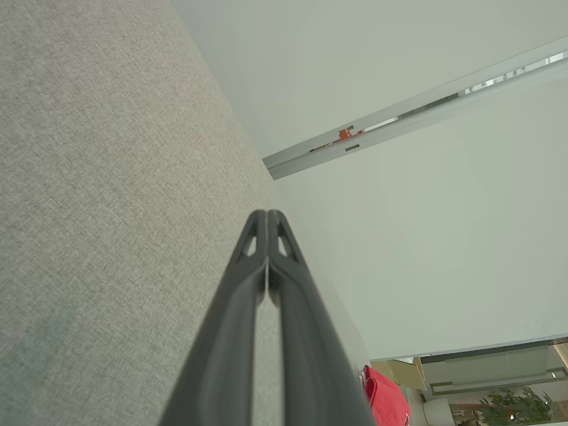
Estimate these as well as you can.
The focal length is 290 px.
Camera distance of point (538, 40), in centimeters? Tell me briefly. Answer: Relative to the camera, point (538, 40) sits at a depth of 57.2 cm.
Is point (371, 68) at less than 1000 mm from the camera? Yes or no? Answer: Yes.
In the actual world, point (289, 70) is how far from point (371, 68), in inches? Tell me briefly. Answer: A string stretched from point (289, 70) to point (371, 68) would measure 7.1 in.
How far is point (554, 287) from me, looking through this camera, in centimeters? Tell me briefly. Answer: In camera coordinates, point (554, 287) has a depth of 95.8 cm.
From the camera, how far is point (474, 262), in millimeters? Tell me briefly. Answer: Point (474, 262) lies at roughly 927 mm from the camera.
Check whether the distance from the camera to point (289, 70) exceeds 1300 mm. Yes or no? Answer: No.
